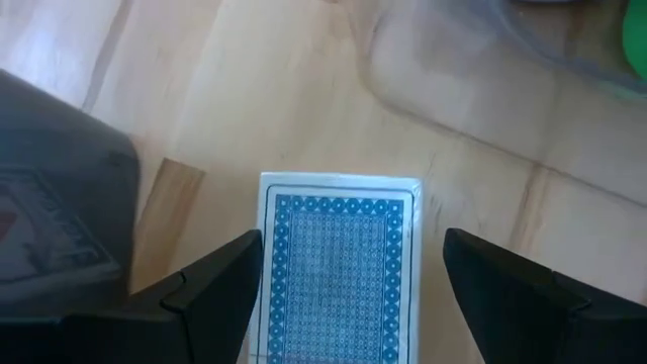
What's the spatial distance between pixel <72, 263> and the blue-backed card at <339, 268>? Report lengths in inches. about 3.8 in
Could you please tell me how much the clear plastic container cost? I'm sorry, but the photo can't show what the container cost.
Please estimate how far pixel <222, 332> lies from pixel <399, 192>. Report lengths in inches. about 3.0 in
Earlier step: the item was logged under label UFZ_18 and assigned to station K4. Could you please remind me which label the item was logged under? Label UFZ_18.
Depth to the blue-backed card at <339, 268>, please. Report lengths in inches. about 4.8 in
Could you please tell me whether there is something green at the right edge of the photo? Yes, part of a green object is visible at the upper right edge.
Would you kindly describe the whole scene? A playing card or deck with a patterned blue and white back lies on a light wooden surface between two black gripper fingers. A dark, shiny box-like object stands on the left, and a clear plastic container is at the upper right with part of a green object by the edge.
